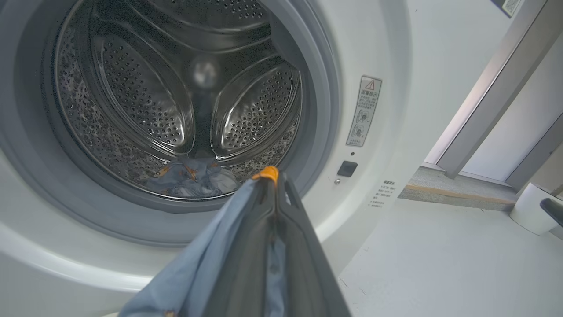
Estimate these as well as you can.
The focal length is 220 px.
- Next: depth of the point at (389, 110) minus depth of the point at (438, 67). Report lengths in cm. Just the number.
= 3.2
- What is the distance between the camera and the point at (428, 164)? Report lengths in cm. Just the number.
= 156.7
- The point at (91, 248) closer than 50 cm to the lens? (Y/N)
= Y.
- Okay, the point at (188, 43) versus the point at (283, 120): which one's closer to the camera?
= point at (188, 43)
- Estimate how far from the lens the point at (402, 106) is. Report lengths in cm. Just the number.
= 21.5
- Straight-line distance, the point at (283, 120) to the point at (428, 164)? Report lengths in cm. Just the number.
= 146.3
